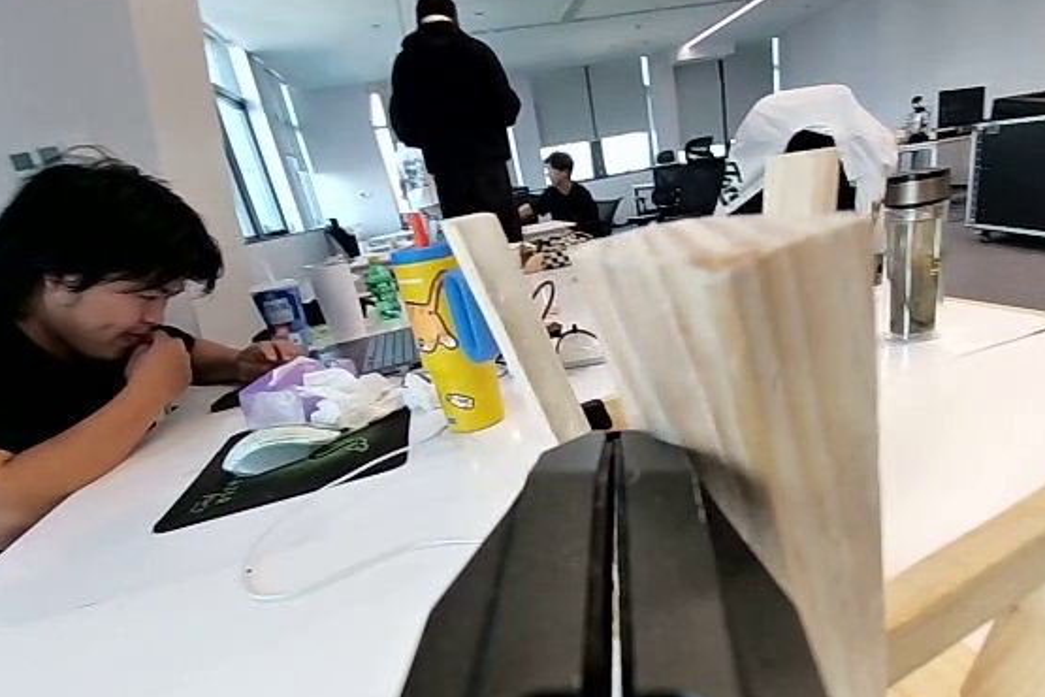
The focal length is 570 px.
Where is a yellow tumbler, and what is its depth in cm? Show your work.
Pixel: (454, 340)
Edge pixels: (418, 250), (488, 427)
Size in pixels = √((488 - 418)² + (427 - 250)²) = 190 px
True size ≈ 20.3 cm
Depth = focal length × true size / size in pixels = 570 × 20.3 / 190 = 60.9 cm
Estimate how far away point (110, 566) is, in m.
0.504
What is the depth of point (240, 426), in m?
0.817
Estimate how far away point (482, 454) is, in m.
0.585
